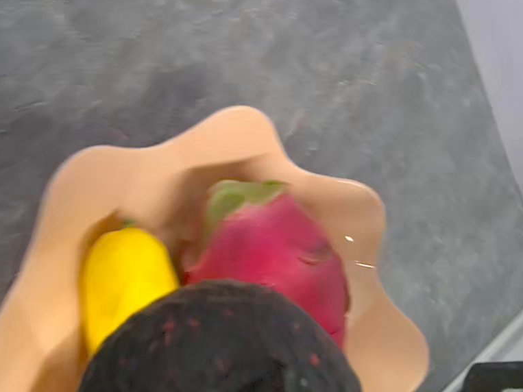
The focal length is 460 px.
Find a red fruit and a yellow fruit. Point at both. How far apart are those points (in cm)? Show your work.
Red fruit: at (268, 245), depth: about 21.6 cm
Yellow fruit: at (131, 274), depth: about 21.4 cm
Offset in the image plane: about 6.5 cm
Depth offset = 21.6 - 21.4 = 0.2 cm
Total distance = sqrt(offset in the image plane^2 + depth offset^2) = sqrt(6.5^2 + 0.2^2) = 6.5 cm
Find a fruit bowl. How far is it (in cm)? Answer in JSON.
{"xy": [107, 186], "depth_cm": 22.7}
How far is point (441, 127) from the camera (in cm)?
42.7
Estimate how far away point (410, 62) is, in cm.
41.6
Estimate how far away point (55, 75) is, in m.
0.27
